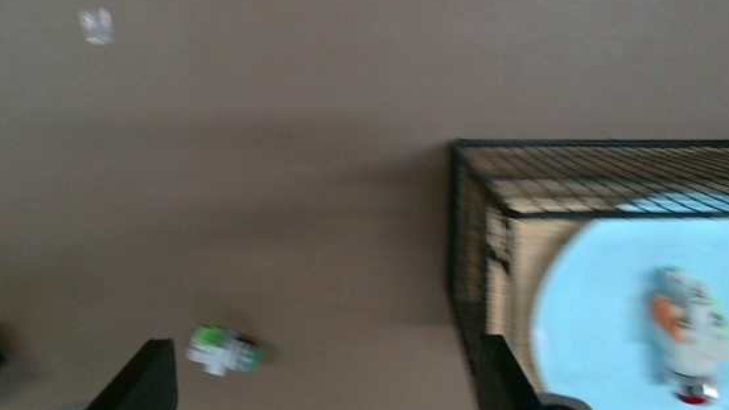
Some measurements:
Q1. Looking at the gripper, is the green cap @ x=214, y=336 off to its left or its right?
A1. left

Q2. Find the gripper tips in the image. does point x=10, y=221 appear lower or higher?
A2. higher

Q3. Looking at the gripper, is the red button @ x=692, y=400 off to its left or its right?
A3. right

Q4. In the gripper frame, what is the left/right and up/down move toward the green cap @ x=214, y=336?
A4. left 14.3 cm and down 15.7 cm

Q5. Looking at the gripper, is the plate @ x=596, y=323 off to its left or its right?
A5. right

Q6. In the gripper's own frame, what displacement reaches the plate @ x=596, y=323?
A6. right 17.1 cm, down 7.0 cm and forward 18.1 cm

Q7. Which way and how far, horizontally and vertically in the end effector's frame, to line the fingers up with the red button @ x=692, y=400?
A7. right 23.9 cm and down 12.3 cm

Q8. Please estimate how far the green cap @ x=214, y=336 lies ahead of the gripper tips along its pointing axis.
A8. 35.2 cm

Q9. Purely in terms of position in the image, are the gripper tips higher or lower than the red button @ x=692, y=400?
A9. higher

